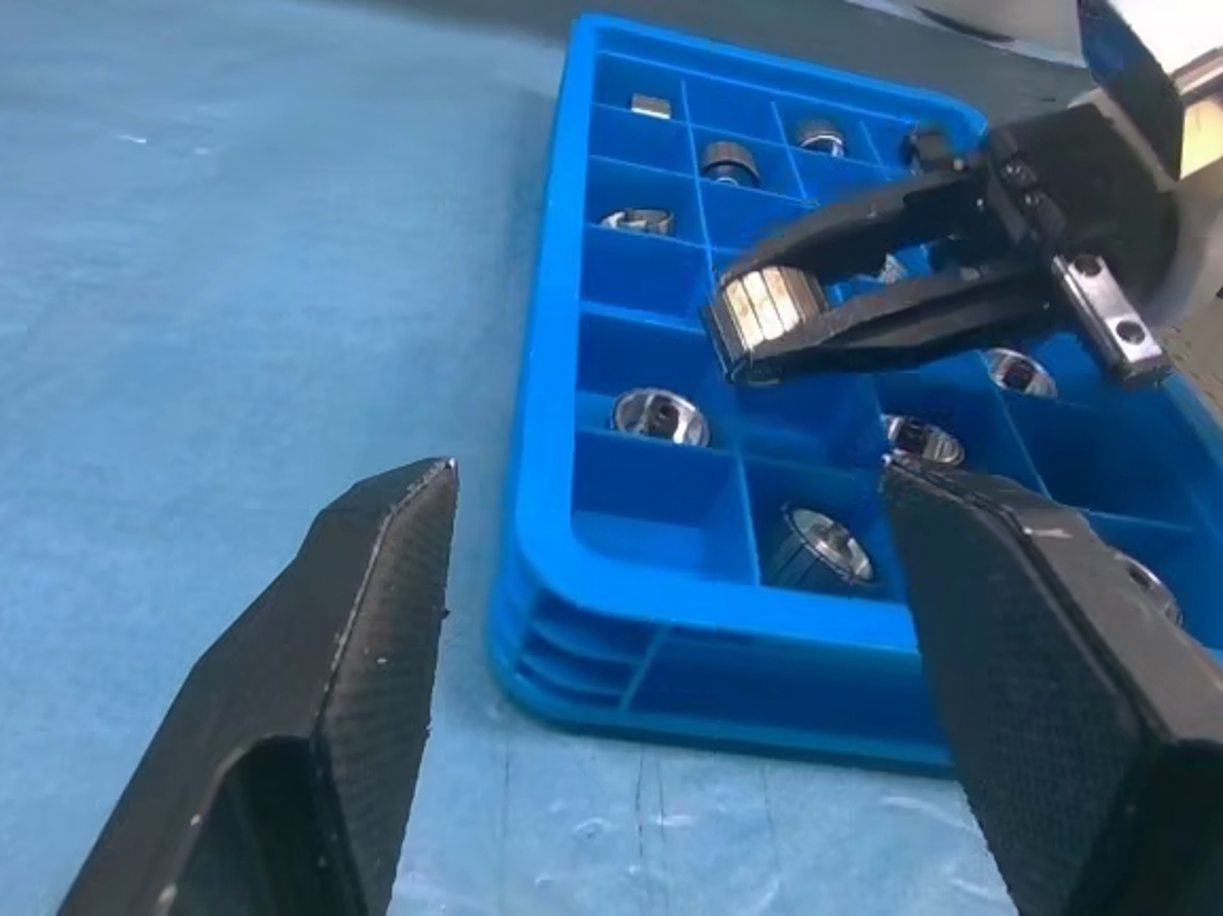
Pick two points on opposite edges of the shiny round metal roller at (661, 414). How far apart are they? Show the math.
Actual span ≈ 2.8 cm
Edge pixels: (616, 405), (707, 424)
Apparent span = √((707 - 616)² + (424 - 405)²) = 93 px
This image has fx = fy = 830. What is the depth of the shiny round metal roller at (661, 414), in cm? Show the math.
Depth = focal length · actual span / apparent span = 830 · 2.8 / 93 = 25.0 cm
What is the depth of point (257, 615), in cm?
6.9
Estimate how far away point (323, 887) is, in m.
0.06
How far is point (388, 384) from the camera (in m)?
0.27
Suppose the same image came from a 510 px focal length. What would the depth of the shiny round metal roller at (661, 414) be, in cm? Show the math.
Depth = focal length · actual span / apparent span = 510 · 2.8 / 93 = 15.4 cm
